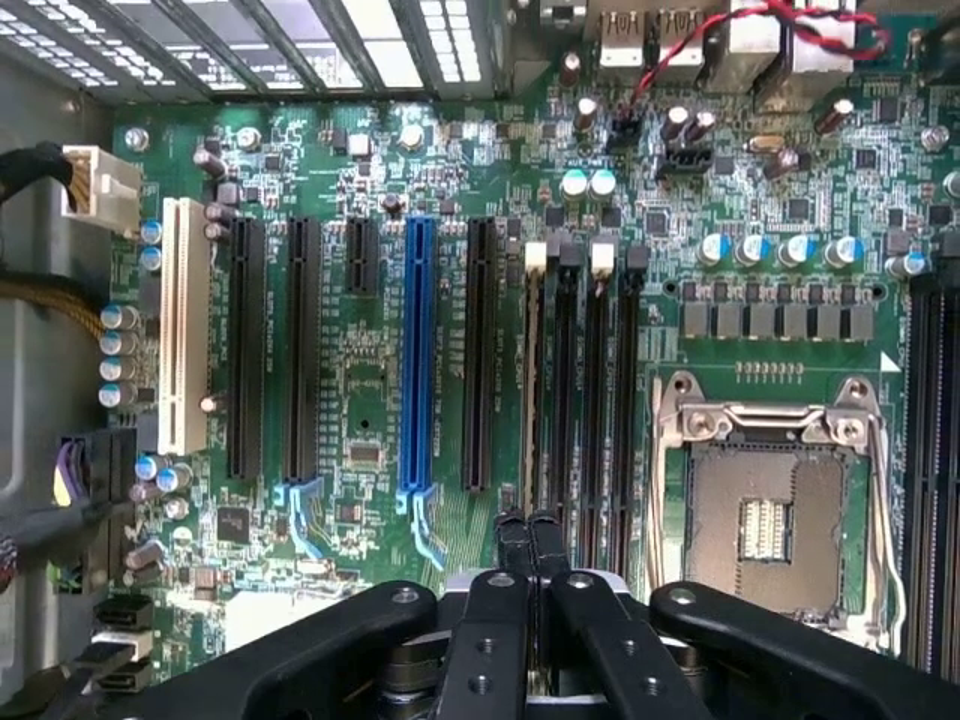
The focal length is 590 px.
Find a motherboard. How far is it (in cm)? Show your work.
Pixel: (431, 318)
Edge pixels: (114, 363), (907, 334)
Size in the image = sqrt((907 - 114)^2 + (363 - 334)^2) = 794 px
Physical size ≈ 26.7 cm
Depth = focal length * physical size / size in the image = 590 * 26.7 / 794 = 19.8 cm
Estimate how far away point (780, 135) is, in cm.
19.3
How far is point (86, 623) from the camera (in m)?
0.209
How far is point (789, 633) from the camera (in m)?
0.090
